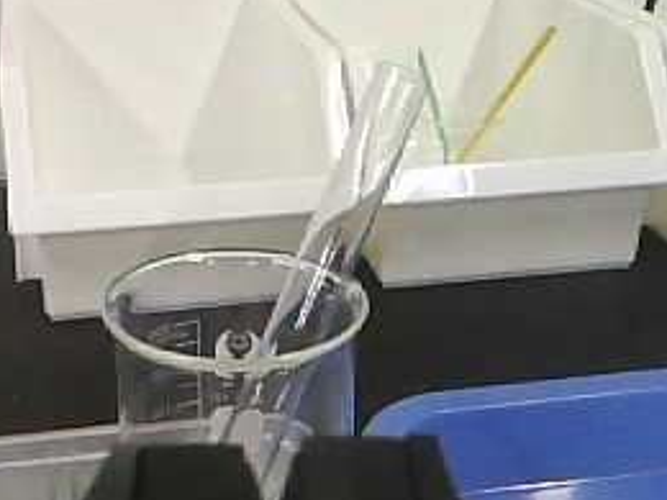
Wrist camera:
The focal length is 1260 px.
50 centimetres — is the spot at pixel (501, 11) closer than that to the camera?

Nope

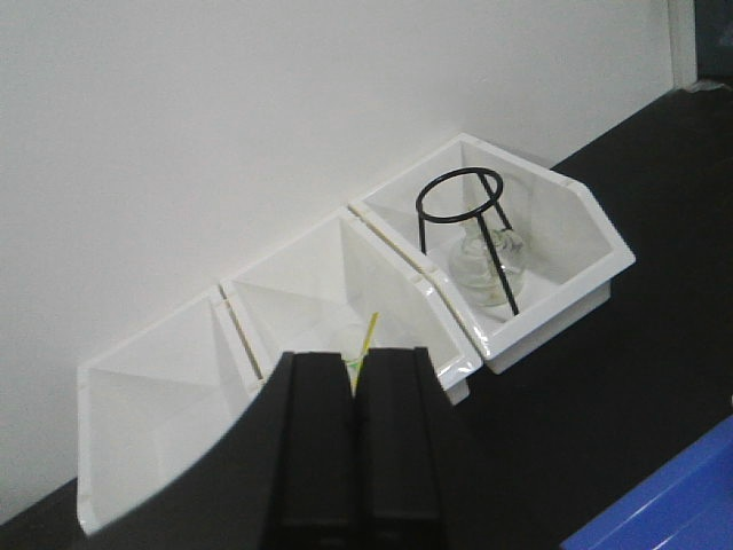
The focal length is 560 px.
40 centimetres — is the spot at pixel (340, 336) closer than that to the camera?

Nope

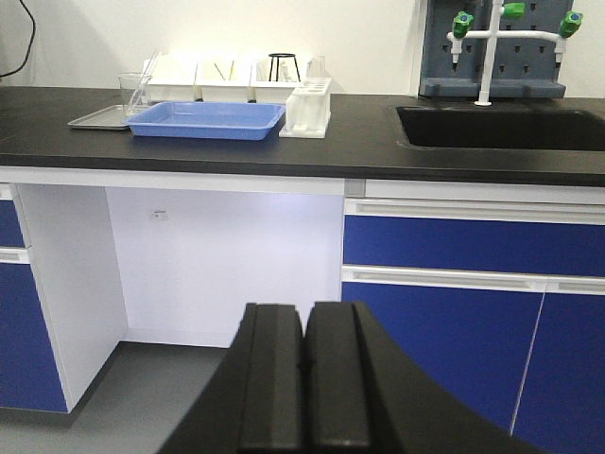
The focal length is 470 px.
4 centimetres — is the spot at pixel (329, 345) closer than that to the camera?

Nope

